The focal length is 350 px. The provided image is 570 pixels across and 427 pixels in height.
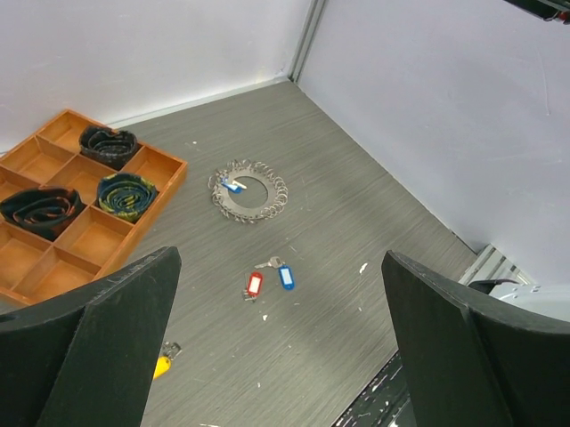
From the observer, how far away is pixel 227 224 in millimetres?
685

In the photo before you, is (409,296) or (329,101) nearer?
(409,296)

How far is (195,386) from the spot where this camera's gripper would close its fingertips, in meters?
0.45

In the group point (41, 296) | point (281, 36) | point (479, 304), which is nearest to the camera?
point (479, 304)

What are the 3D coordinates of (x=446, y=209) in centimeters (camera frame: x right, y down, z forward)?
(41.6, -1.4, 89.7)

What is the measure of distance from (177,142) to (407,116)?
0.56m

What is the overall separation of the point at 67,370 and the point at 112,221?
0.57 m

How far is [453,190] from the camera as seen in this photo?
86.2 cm

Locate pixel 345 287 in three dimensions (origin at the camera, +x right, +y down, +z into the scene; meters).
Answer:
(0.116, 0.141, 0.678)

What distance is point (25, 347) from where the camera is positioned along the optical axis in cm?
6.1

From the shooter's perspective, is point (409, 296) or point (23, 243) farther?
point (23, 243)

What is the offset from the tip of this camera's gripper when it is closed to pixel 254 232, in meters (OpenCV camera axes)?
(-0.059, 0.018, 0.544)

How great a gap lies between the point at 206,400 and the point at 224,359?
6.2 cm

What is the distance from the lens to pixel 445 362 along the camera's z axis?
91 millimetres

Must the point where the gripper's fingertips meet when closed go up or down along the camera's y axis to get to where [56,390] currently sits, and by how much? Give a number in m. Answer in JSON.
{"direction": "down", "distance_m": 0.018}

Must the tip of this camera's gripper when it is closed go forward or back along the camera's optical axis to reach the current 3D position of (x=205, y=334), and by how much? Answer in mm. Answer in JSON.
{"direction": "forward", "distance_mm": 406}

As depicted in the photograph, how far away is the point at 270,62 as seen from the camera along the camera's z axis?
97.4cm

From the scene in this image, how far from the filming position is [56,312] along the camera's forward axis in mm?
77

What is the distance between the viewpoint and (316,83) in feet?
3.38

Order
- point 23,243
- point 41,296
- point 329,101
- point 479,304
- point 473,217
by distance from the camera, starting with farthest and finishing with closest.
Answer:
point 329,101 → point 473,217 → point 23,243 → point 41,296 → point 479,304

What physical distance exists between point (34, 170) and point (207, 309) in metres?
0.41

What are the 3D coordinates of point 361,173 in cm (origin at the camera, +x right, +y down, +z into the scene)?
(19.2, -10.6, 88.3)

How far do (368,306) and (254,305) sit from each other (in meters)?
0.22

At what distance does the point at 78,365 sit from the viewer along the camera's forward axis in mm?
76

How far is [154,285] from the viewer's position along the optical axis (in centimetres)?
11.9

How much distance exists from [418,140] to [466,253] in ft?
0.99
